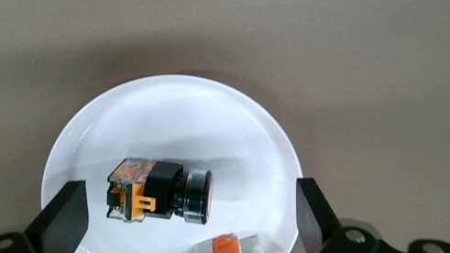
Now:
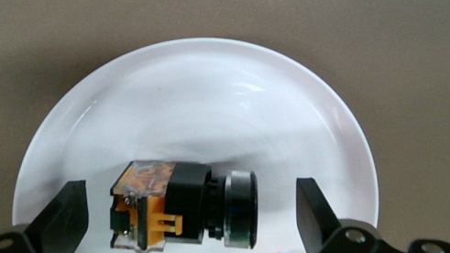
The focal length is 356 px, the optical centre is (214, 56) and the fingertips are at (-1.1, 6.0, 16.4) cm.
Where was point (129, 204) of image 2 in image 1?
[120, 188]
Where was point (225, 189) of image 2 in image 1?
[186, 182]
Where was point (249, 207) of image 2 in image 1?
[202, 195]
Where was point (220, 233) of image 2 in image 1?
[181, 212]
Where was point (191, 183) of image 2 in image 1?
[163, 177]
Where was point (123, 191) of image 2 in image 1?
[116, 179]
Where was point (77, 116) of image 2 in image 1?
[88, 125]
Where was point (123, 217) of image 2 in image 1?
[115, 197]
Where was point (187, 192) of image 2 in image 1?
[159, 182]
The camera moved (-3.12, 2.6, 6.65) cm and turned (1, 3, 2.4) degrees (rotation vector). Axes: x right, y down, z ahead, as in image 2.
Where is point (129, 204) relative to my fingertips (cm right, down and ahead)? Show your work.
In image 1: (120, 188)
Lens distortion: small
With the camera's turn undone = (120, 188) rotated by (-1, -3, -2.4) degrees = (105, 201)
Parallax in x = 105 - 129 = -24 px
Pixels from centre = 105 - 214 = -109 px
Depth = (focal length · move right - pixels from centre · move ahead) / parallax = (356 · (-3.12) - (-109) · 6.65) / (-24) = (-1110.72 - (-724.85)) / (-24) = -385.87 / (-24) = 16.1 cm
Right of the camera = (x - centre x) · depth / focal length = (129 - 214) · 16.1 / 356 = -3.8 cm
Down from the camera = (y - centre y) · depth / focal length = (204 - 56) · 16.1 / 356 = 6.7 cm
From the fingertips = (right, down, depth) - fingertips = (-3.8, 6.7, 16.1) - (-1.1, 6.0, 16.4) = (-2.7, 0.7, -0.3) cm
Between the fingers? maybe
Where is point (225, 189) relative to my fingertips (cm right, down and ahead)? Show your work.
In image 1: (186, 182)
Lens distortion: small
With the camera's turn undone = (186, 182) rotated by (-1, -3, -2.4) degrees = (172, 191)
Parallax in x = 172 - 225 = -53 px
Pixels from centre = 172 - 214 = -42 px
Depth = (focal length · move right - pixels from centre · move ahead) / parallax = (356 · (-3.12) - (-42) · 6.65) / (-53) = (-1110.72 - (-279.3)) / (-53) = -831.42 / (-53) = 15.7 cm
Right of the camera = (x - centre x) · depth / focal length = (225 - 214) · 15.7 / 356 = 0.5 cm
Down from the camera = (y - centre y) · depth / focal length = (189 - 56) · 15.7 / 356 = 5.9 cm
From the fingertips = (right, down, depth) - fingertips = (0.5, 5.9, 15.7) - (-1.1, 6.0, 16.4) = (1.6, -0.1, -0.7) cm
Between the fingers? yes
